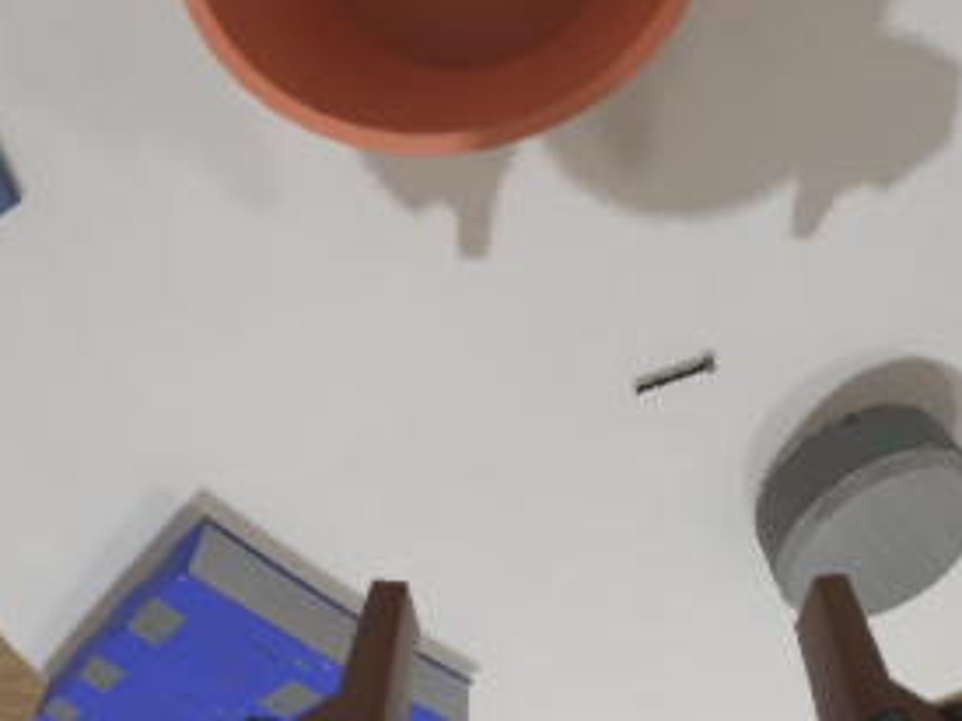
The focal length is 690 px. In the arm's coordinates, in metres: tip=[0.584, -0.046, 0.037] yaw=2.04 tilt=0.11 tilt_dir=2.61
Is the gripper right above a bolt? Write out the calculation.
Bolt: pixel (680, 376)
Going straight down, the gripper lands at: (569, 373)
Error right in the picture ≈ 0.034 m
Error up in the picture ≈ -0.002 m
Picture right, in the arm's axes = (cos(yaw), sin(yaw)) = (cos(2.04), sin(2.04)) = (-0.452, 0.892)
Picture up, in the arm's axes = (-sin(yaw), cos(yaw)) = (-0.892, -0.452)
Move = error right × picture right + error up × picture up = 0.034 × (-0.452, 0.892) + (-0.002) × (-0.892, -0.452) = (-0.014, 0.031) m
Target = tip + move = (0.584, -0.046) + (-0.014, 0.031) = (0.570, -0.015) m
Length of the move = √((-0.014)² + 0.031²) = 0.034 m
Lined up (within 0.02 m)? 0.034 ≥ 0.02, so no
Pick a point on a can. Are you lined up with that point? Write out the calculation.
Can: pixel (869, 505)
Going straight down, the gripper lands at: (569, 373)
Error right in the picture ≈ 0.094 m
Error up in the picture ≈ -0.034 m
Picture right, in the arm's axes = (cos(yaw), sin(yaw)) = (cos(2.04), sin(2.04)) = (-0.452, 0.892)
Picture up, in the arm's axes = (-sin(yaw), cos(yaw)) = (-0.892, -0.452)
Move = error right × picture right + error up × picture up = 0.094 × (-0.452, 0.892) + (-0.034) × (-0.892, -0.452) = (-0.012, 0.099) m
Target = tip + move = (0.584, -0.046) + (-0.012, 0.099) = (0.572, 0.053) m
Length of the move = √((-0.012)² + 0.099²) = 0.100 m
Lined up (within 0.02 m)? 0.100 ≥ 0.02, so no
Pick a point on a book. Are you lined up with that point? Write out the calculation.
Book: pixel (218, 666)
Going straight down, the gripper lands at: (569, 373)
Error right in the picture ≈ -0.142 m
Error up in the picture ≈ -0.111 m
Picture right, in the arm's axes = (cos(yaw), sin(yaw)) = (cos(2.04), sin(2.04)) = (-0.452, 0.892)
Picture up, in the arm's axes = (-sin(yaw), cos(yaw)) = (-0.892, -0.452)
Move = error right × picture right + error up × picture up = -0.142 × (-0.452, 0.892) + (-0.111) × (-0.892, -0.452) = (0.163, -0.076) m
Target = tip + move = (0.584, -0.046) + (0.163, -0.076) = (0.747, -0.122) m
Length of the move = √(0.163² + (-0.076)²) = 0.180 m
Lined up (within 0.02 m)? 0.180 ≥ 0.02, so no
